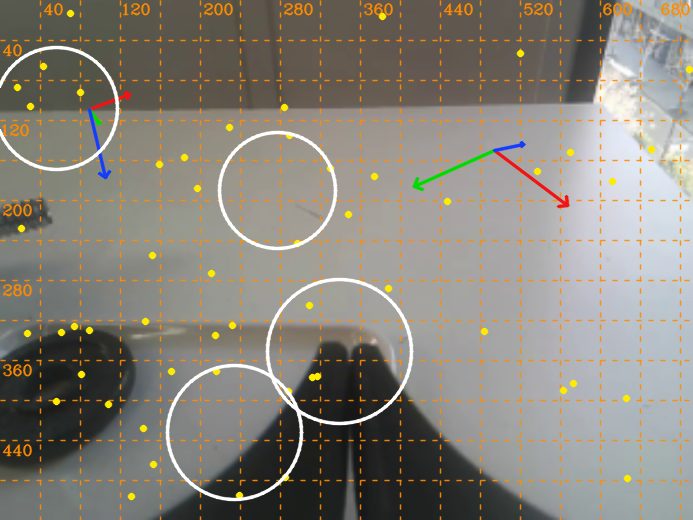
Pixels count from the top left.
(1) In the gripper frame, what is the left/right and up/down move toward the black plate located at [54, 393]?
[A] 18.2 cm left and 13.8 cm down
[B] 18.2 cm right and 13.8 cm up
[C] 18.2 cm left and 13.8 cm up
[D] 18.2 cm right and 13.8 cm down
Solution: A
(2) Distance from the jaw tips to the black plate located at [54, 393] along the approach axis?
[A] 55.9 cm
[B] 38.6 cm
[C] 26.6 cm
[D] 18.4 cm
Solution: D
